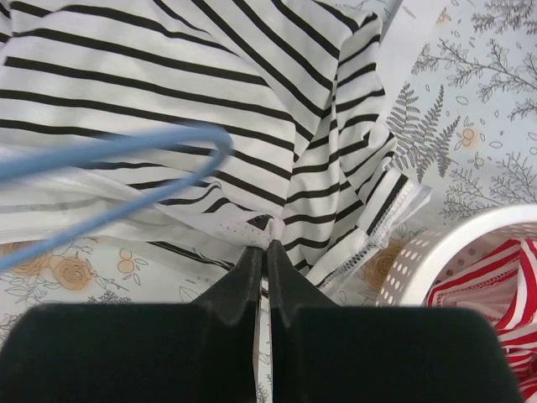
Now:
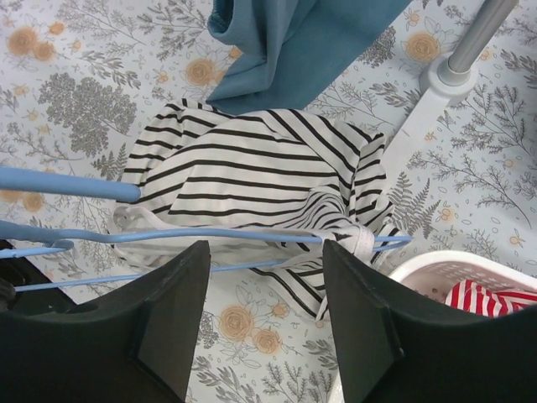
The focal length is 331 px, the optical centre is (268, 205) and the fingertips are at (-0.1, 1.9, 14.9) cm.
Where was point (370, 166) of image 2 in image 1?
[360, 76]
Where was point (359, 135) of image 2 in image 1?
[336, 20]
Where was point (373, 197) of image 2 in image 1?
[366, 128]
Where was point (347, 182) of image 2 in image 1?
[318, 106]
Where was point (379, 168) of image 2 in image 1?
[375, 78]
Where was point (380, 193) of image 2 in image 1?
[376, 120]
